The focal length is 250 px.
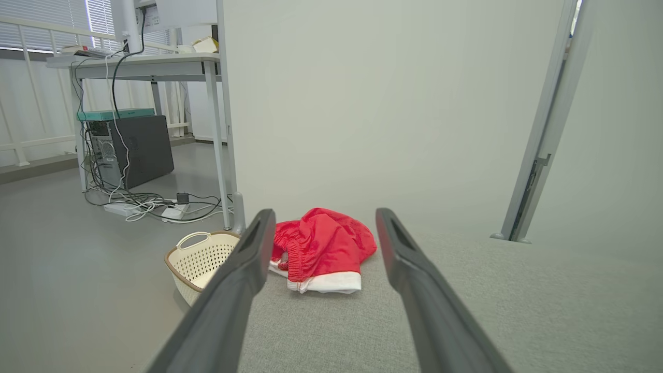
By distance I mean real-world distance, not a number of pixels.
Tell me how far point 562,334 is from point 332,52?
2.703 feet

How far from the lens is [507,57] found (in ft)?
2.112

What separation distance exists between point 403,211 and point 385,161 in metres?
0.183

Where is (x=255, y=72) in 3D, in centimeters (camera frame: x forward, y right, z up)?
(86.1, -25.9, 43.6)

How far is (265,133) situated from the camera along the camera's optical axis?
3.039 ft

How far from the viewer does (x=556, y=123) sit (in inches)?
25.67

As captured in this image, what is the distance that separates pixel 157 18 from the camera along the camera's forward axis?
113.9 centimetres

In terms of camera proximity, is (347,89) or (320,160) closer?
(347,89)

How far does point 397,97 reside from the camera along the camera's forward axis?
0.758 metres

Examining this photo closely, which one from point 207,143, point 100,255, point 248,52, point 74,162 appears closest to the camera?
point 248,52

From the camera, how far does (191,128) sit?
3.337m

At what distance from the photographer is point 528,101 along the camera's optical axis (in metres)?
0.661

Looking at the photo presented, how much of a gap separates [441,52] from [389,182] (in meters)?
0.399

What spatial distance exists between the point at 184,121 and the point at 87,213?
2206 mm

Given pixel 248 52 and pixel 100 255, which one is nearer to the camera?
pixel 248 52

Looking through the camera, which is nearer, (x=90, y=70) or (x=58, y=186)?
(x=90, y=70)

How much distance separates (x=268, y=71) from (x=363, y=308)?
2.685 feet

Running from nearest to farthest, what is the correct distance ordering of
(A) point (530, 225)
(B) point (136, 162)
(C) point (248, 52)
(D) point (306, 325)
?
(D) point (306, 325), (A) point (530, 225), (C) point (248, 52), (B) point (136, 162)

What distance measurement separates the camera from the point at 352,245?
0.361 meters

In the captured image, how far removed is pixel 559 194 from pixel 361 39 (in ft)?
2.379

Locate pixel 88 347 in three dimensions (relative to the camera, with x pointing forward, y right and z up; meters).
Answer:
(0.653, -0.665, -0.407)

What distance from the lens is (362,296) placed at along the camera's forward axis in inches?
13.00

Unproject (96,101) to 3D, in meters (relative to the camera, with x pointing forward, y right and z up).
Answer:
(2.203, -2.138, 0.894)
